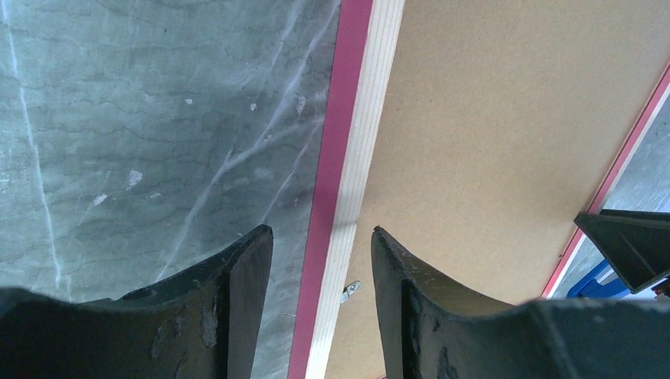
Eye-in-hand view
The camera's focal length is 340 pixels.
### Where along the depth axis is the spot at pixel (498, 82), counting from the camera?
~7.1 inches

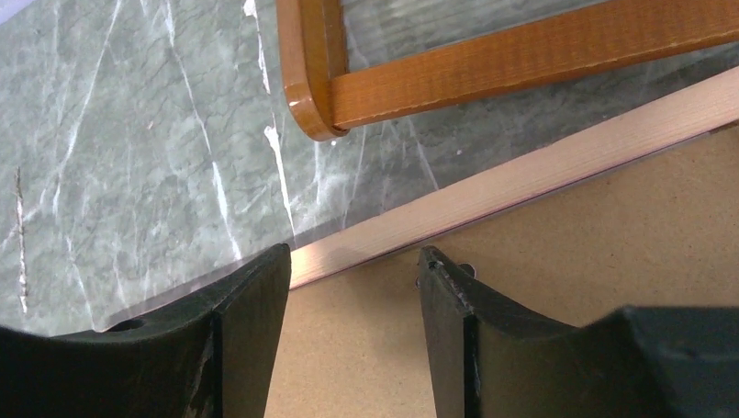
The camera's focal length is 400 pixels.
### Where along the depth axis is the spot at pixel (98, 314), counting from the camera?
~9.6 inches

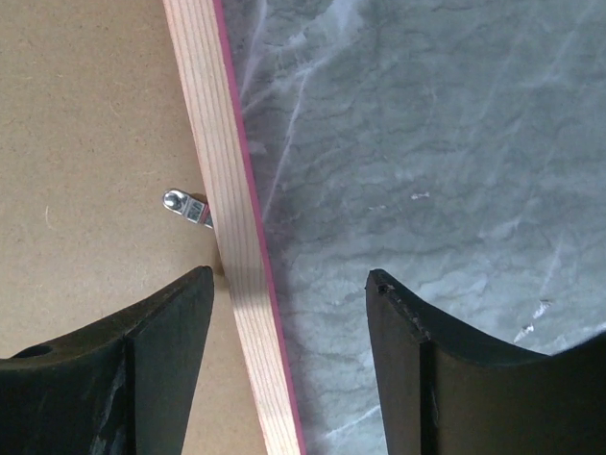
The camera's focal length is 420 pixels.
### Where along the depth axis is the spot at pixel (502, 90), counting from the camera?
~5.9 inches

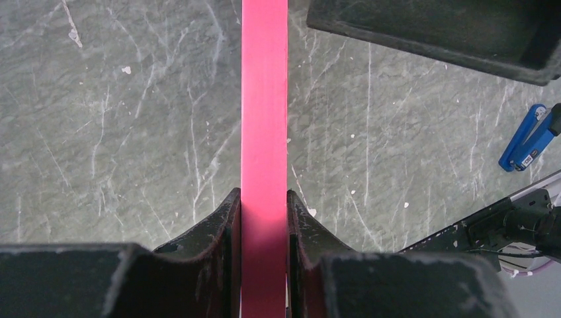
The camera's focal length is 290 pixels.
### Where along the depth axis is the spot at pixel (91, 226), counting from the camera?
~15.9 inches

